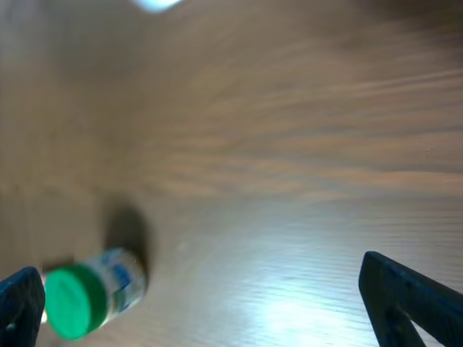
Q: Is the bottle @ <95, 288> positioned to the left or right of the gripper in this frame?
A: left
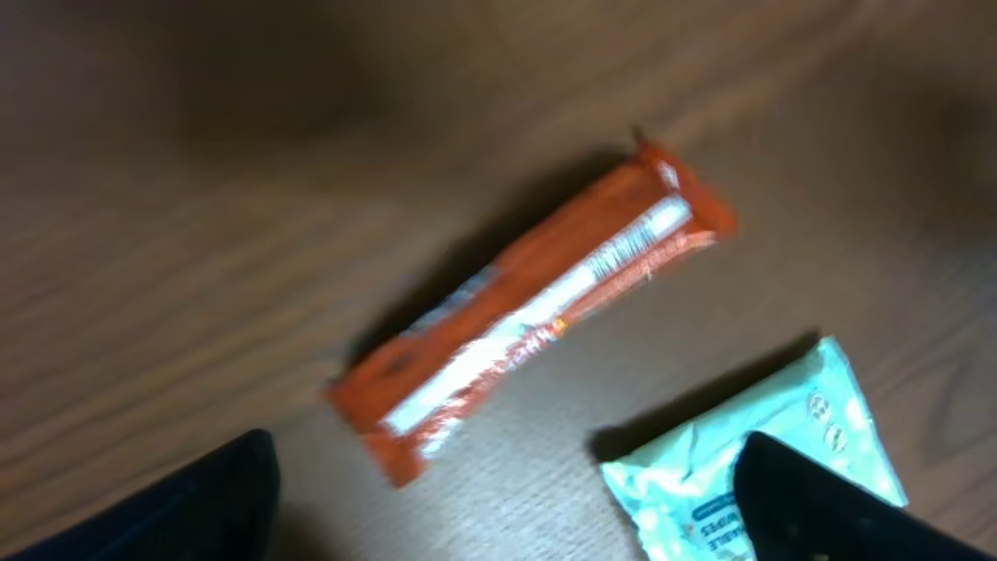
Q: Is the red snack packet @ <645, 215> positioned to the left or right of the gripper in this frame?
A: right
